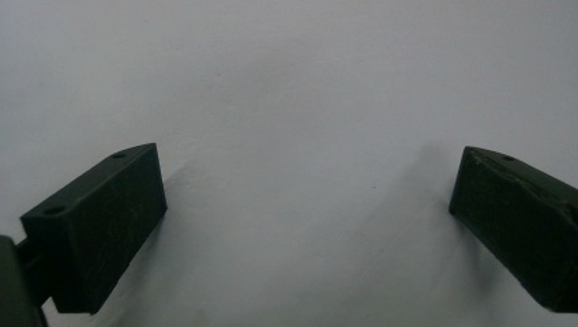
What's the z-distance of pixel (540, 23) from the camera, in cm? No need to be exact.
Looks like 13cm.
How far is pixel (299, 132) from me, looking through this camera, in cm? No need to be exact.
That's 11cm.
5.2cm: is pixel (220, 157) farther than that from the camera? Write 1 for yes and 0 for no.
1
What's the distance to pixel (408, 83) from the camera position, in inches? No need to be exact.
Estimated at 5in.
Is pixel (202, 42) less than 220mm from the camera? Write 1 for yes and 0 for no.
1
